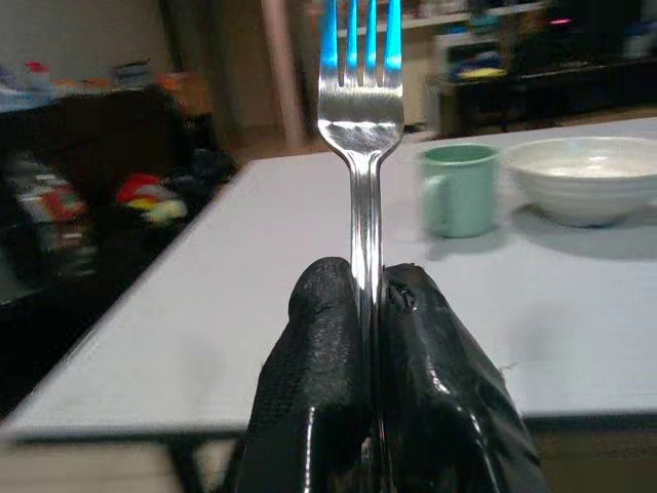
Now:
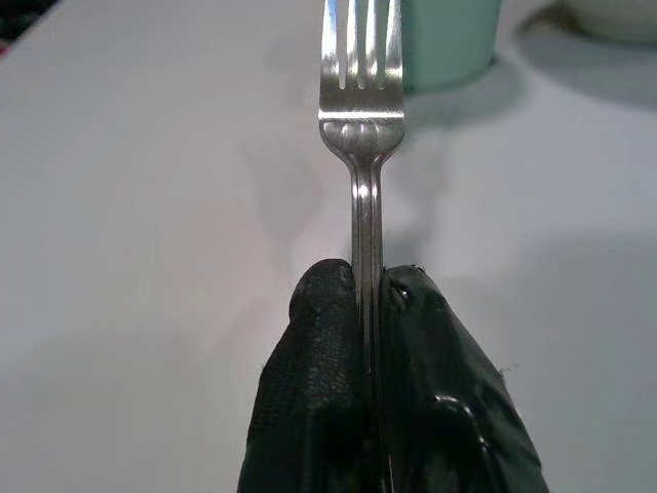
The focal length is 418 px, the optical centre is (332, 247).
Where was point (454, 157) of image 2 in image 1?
[467, 266]
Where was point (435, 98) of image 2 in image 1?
[460, 241]
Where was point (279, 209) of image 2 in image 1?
hidden
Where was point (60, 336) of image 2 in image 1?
hidden
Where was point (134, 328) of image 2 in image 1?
hidden
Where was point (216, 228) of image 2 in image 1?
hidden
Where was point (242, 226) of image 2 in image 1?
hidden
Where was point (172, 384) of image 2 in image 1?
hidden
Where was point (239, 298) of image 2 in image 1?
hidden
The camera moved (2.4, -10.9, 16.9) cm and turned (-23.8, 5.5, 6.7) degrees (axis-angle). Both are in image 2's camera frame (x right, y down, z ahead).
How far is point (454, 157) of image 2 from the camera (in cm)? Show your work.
In image 1: (467, 266)
Lens distortion: small
Without the rotation = (467, 266) rotated by (23.8, -5.5, -6.7) degrees = (423, 72)
Shift in y = 72 - 157 = -85 px
Pixels from centre = 72 - 247 = -175 px
Depth = (focal length · move down - pixels from centre · move ahead) / shift = (418 · (-10.9) - (-175) · 16.9) / (-85) = (-4556.2 - (-2957.5)) / (-85) = -1598.7 / (-85) = 18.8 cm
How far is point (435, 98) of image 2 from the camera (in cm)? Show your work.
In image 1: (460, 241)
Lens distortion: small
Without the rotation = (460, 241) rotated by (23.8, -5.5, -6.7) degrees = (415, 44)
Shift in y = 44 - 98 = -54 px
Pixels from centre = 44 - 247 = -203 px
Depth = (focal length · move down - pixels from centre · move ahead) / shift = (418 · (-10.9) - (-203) · 16.9) / (-54) = (-4556.2 - (-3430.7)) / (-54) = -1125.5 / (-54) = 20.8 cm
